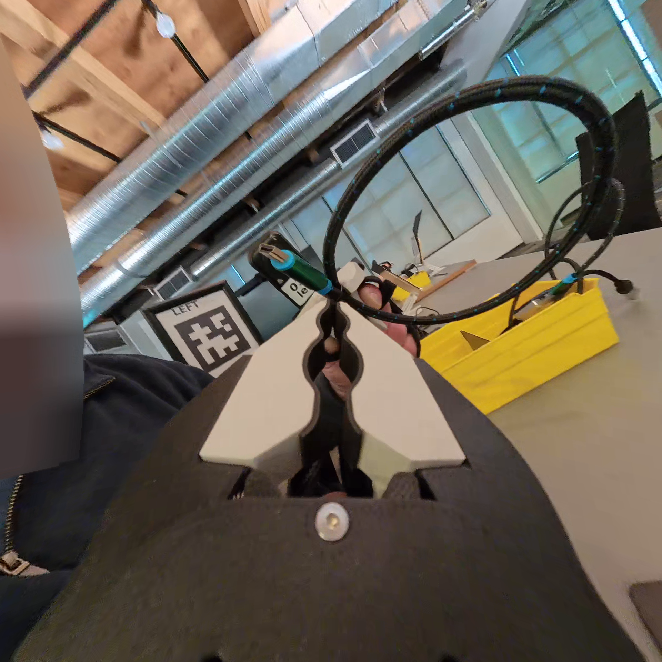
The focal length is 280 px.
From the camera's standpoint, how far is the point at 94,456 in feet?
0.81

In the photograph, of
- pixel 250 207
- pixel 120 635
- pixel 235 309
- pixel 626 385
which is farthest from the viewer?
pixel 250 207

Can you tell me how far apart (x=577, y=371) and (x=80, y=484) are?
1.927 feet

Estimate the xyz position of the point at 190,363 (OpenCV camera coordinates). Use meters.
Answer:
(-0.361, 0.083, 0.711)

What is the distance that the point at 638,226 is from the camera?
3.032ft

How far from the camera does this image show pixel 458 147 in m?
4.74

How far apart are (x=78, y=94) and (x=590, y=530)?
11.670 ft

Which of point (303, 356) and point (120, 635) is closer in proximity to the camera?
point (120, 635)

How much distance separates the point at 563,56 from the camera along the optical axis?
411.6 centimetres

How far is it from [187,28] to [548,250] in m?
3.19

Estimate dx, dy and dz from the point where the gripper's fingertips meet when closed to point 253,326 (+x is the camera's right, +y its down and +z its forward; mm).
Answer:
(-238, 1, 700)

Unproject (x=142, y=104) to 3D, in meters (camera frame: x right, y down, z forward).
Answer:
(-1.619, -1.941, 2.382)

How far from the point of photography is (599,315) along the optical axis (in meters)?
0.39

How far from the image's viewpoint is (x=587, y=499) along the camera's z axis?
25.0 cm

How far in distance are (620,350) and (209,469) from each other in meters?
0.54

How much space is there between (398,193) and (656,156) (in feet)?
11.25

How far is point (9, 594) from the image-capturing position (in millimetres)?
156

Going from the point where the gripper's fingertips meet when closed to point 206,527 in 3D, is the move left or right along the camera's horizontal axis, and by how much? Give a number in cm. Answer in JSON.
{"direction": "left", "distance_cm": 2.2}

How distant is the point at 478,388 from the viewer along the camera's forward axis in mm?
423

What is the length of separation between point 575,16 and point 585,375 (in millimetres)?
6651

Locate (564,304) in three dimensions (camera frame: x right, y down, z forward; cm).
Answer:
(32.6, -3.7, 38.8)

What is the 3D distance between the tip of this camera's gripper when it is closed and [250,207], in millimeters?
5355

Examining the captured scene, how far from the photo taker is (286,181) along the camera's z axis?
476.5cm

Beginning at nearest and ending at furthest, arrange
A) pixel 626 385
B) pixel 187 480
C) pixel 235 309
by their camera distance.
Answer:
1. pixel 187 480
2. pixel 626 385
3. pixel 235 309

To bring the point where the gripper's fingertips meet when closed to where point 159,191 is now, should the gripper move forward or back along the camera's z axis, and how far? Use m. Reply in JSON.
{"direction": "forward", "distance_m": 2.532}

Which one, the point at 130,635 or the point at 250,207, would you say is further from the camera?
the point at 250,207

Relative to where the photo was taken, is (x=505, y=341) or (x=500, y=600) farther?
(x=505, y=341)
